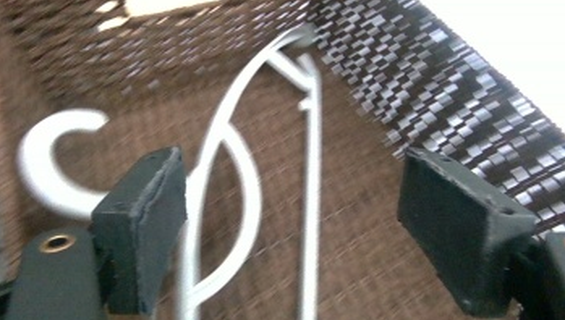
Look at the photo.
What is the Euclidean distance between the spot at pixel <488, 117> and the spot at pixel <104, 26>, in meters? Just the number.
0.278
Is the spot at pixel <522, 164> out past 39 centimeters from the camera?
no
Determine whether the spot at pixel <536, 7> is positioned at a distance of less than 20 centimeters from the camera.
no
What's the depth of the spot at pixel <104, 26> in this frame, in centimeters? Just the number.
25.1
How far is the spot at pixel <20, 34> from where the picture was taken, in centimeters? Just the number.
22.1
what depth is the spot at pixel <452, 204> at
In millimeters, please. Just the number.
85
